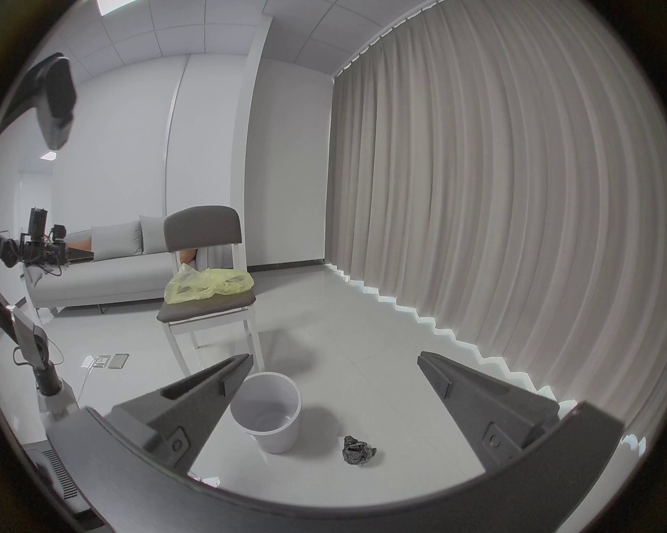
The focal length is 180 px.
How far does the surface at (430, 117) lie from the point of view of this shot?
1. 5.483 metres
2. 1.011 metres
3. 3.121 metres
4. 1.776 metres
2
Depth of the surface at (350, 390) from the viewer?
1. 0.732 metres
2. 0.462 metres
1
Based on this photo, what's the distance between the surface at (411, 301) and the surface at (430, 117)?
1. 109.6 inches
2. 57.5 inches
2
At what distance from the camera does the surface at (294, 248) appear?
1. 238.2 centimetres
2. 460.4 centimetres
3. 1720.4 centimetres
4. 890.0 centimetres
1
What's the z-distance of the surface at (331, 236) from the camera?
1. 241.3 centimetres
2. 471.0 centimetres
1
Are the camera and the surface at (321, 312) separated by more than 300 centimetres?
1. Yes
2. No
2
